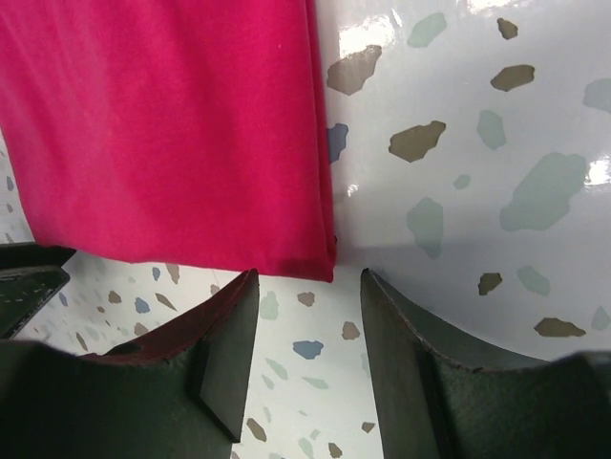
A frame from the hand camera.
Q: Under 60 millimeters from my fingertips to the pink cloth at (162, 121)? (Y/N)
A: N
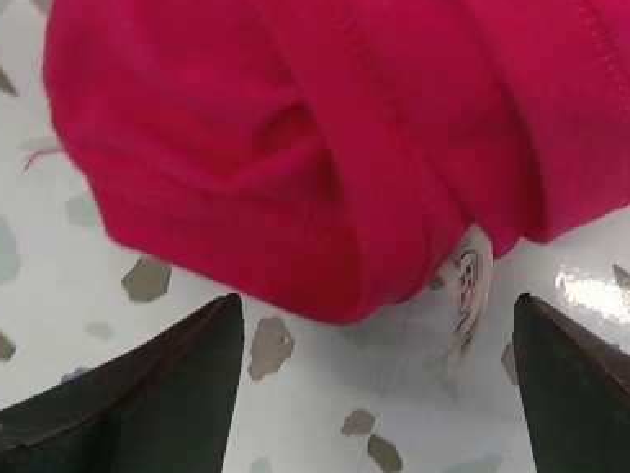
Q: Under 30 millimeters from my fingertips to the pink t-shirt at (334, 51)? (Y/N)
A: N
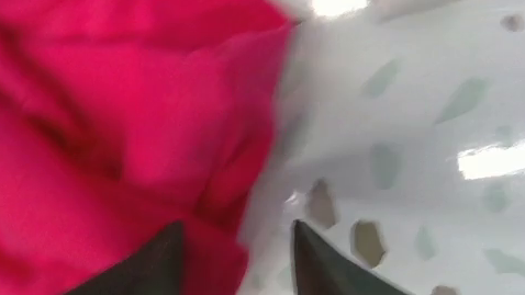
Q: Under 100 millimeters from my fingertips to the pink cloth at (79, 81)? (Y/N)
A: Y
